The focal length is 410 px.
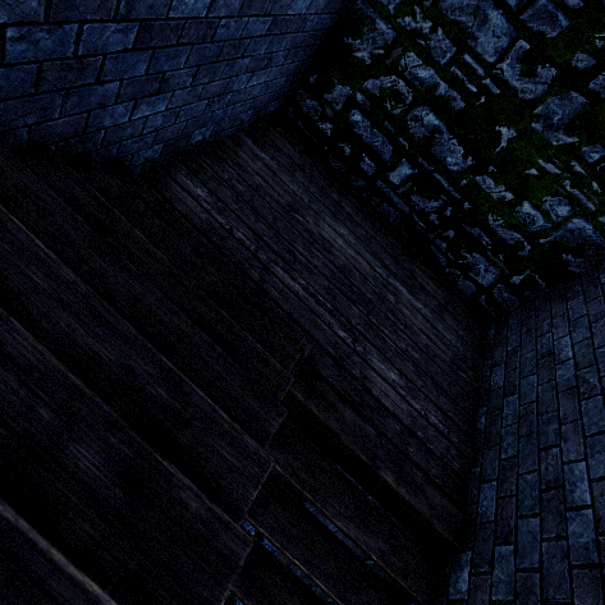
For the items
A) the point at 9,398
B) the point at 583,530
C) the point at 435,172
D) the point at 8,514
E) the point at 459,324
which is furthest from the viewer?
the point at 459,324

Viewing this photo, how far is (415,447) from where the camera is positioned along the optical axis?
368 cm

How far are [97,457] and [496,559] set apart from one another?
3.13 m

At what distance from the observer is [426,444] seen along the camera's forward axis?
379 centimetres

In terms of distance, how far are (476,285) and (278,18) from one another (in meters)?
3.94

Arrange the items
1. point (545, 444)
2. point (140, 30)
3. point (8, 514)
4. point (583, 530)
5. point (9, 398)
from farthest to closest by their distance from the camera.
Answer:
1. point (545, 444)
2. point (583, 530)
3. point (140, 30)
4. point (9, 398)
5. point (8, 514)

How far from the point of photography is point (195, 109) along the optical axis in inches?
130

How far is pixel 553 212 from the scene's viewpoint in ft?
14.9

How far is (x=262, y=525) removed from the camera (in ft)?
9.82

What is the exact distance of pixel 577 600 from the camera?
2543mm

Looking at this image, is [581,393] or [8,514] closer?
[8,514]

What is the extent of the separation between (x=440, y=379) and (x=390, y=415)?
959 millimetres

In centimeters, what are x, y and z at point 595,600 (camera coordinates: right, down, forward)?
(164, 166, 247)

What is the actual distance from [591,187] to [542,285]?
4.20 ft

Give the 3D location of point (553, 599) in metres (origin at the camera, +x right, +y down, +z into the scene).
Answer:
(1.51, 1.77, 2.65)

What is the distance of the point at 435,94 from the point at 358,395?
3.31 m

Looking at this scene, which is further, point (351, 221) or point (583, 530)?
point (351, 221)

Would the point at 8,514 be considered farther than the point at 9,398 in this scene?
No

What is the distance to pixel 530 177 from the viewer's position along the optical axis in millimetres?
4421

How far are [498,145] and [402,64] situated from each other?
1368 mm

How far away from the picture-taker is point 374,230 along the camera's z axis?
16.9 feet

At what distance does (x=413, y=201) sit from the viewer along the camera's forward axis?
5115mm

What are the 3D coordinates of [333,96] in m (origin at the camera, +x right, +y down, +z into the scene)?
(0.37, -2.51, 4.79)
